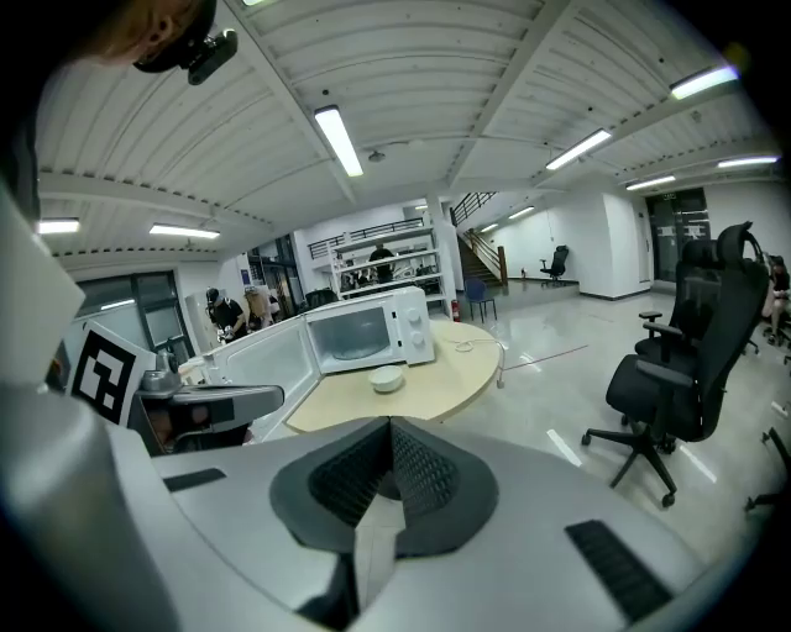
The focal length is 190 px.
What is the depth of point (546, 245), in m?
3.976
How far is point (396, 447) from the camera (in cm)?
9.6
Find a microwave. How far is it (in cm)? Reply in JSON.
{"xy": [371, 331], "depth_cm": 75.6}
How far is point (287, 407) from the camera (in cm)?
47.8
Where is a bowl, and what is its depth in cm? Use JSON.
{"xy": [387, 379], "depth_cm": 51.4}
